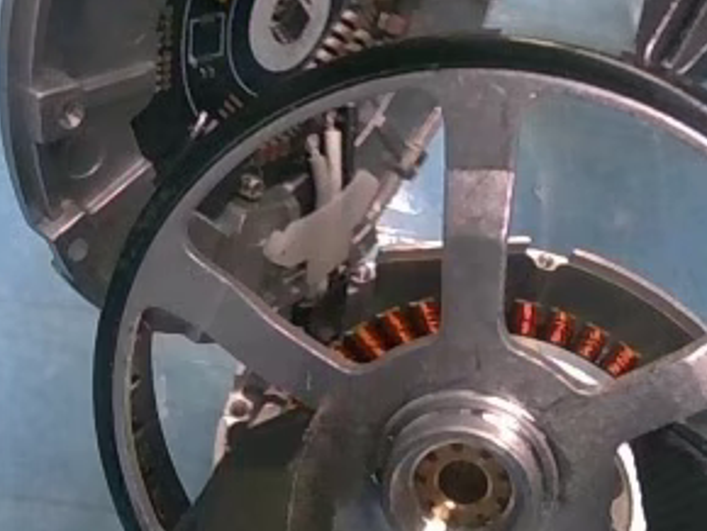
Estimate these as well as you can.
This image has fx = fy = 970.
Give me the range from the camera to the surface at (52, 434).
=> I'd say 171 mm.
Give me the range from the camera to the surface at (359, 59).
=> I'd say 88 mm.
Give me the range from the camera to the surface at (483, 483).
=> I'd say 88 mm.
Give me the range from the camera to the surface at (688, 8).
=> I'd say 163 mm.
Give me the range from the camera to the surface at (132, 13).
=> I'd say 111 mm.
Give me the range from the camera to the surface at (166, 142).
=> I'd say 126 mm.
